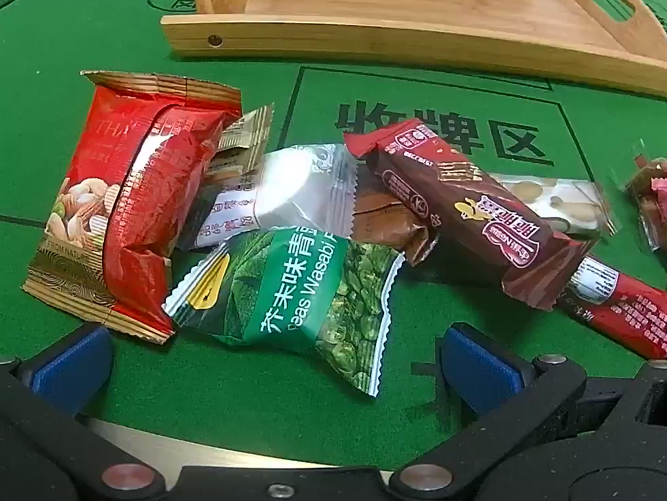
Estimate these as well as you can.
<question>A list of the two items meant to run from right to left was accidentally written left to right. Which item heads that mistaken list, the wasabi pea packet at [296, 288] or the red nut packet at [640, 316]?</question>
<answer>the wasabi pea packet</answer>
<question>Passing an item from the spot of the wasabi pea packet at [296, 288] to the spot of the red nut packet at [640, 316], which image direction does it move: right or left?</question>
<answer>right</answer>
